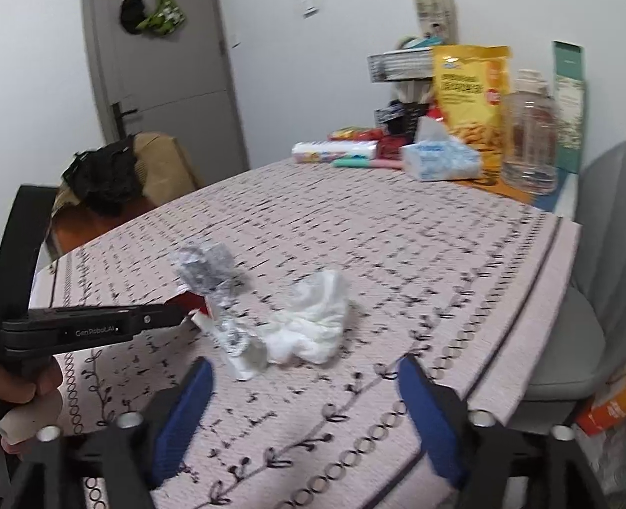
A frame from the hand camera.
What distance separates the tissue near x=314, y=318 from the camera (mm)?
roughly 208 mm
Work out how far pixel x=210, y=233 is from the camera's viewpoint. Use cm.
roughly 43.6 cm
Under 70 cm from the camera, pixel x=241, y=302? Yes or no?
yes
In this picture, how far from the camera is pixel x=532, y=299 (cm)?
roughly 23.3 cm
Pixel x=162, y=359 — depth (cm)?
roughly 22.7 cm
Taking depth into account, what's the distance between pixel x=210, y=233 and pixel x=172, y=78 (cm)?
roughly 165.1 cm
